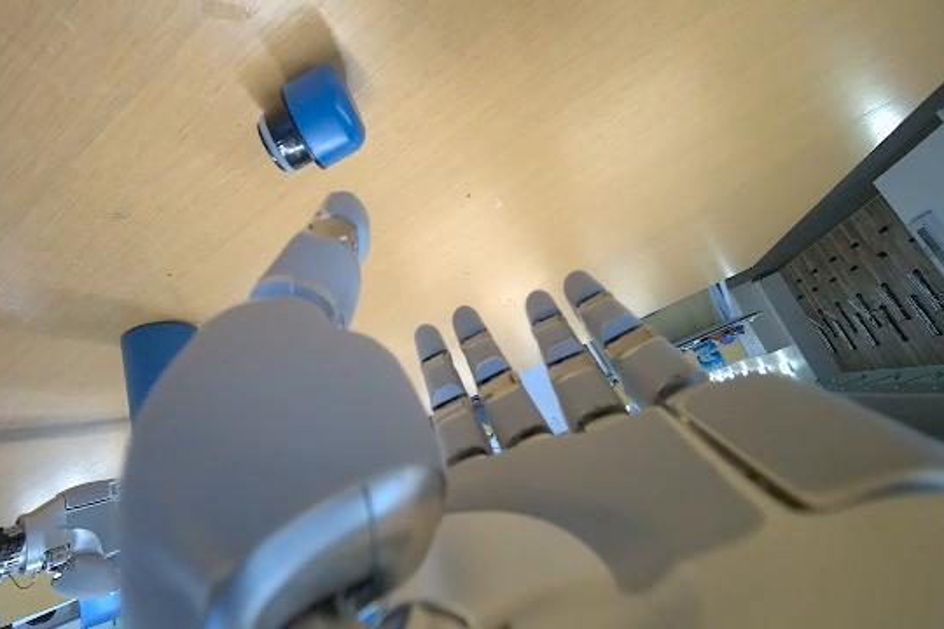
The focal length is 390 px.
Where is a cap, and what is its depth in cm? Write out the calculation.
Location: (308, 121)
Endpoints: (263, 145), (352, 101)
Span in the image = √((352 − 263)² + (145 − 101)²) = 99 px
True span ≈ 5.5 cm
Distance from the camera = focal length × true span / span in the image = 390 × 5.5 / 99 = 21.7 cm
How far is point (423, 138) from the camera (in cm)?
29.1
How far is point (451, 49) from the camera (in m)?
0.235
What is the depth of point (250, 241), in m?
0.324
